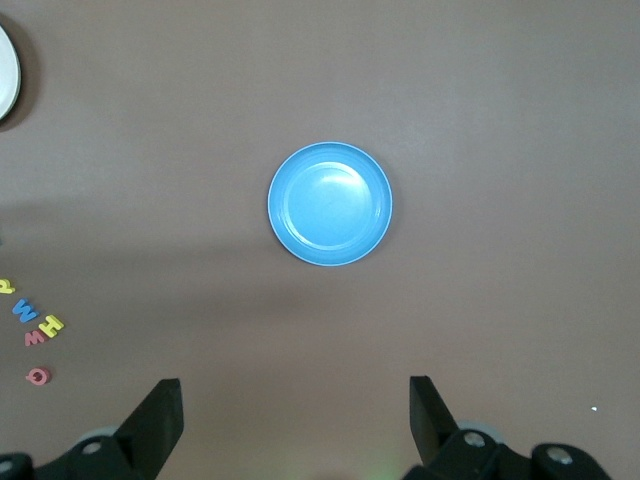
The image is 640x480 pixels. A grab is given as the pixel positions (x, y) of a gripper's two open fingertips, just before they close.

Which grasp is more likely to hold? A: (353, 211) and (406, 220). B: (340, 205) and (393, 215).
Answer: B

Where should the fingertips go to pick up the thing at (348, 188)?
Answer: [[340, 207], [392, 223]]

